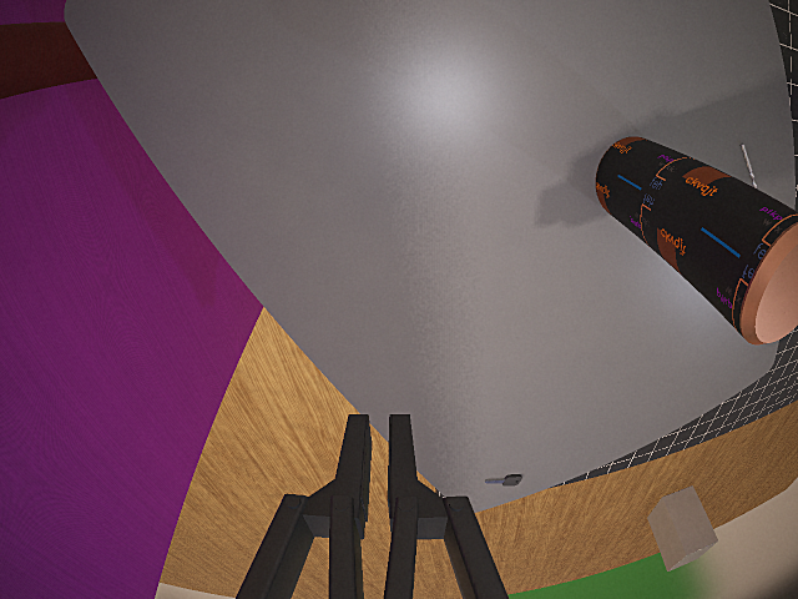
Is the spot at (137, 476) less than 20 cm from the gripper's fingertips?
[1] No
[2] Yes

[1]

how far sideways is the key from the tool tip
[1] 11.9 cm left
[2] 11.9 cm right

[2]

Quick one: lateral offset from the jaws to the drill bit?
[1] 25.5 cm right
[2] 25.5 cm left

[1]

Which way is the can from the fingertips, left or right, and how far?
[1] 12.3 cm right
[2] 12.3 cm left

[1]

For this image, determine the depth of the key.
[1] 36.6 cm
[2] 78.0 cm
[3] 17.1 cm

[1]

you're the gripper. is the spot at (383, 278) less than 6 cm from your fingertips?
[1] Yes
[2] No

[2]

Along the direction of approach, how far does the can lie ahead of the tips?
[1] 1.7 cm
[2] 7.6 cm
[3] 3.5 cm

[1]

